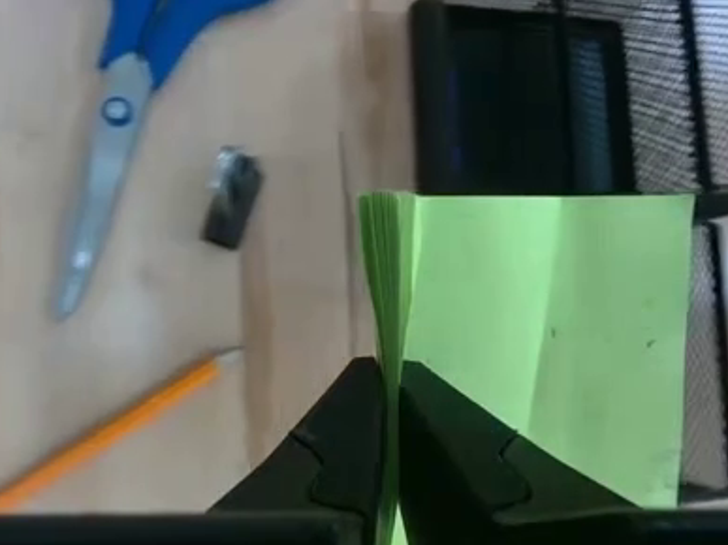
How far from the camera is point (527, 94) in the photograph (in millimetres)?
277

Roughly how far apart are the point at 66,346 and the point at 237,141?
4.00 inches

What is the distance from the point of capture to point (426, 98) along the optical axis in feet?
0.821

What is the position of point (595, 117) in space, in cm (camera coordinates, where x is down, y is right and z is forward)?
(-7.1, 10.5, 28.5)

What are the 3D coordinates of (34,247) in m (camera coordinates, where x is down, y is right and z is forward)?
(-0.009, -0.121, 0.218)

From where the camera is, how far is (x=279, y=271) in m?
0.242

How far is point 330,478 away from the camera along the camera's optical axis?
63 millimetres

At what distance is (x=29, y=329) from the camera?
0.215 metres

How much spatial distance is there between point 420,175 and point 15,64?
163mm

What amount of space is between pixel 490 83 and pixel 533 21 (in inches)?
1.48

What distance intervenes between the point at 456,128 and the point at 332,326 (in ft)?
0.326

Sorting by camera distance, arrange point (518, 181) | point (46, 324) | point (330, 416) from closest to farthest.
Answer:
point (330, 416) < point (46, 324) < point (518, 181)

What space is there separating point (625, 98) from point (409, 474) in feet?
0.837

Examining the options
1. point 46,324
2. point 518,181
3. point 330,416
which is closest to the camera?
point 330,416

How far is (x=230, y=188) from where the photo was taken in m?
0.225

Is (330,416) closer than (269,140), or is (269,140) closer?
(330,416)

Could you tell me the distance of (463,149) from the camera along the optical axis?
0.264 meters

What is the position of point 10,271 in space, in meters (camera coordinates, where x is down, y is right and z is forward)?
(0.000, -0.128, 0.215)

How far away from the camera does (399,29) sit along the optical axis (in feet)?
0.880

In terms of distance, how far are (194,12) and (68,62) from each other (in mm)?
52

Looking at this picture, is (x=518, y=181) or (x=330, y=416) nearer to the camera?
(x=330, y=416)

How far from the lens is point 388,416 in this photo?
91 millimetres

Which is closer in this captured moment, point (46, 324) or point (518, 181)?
point (46, 324)
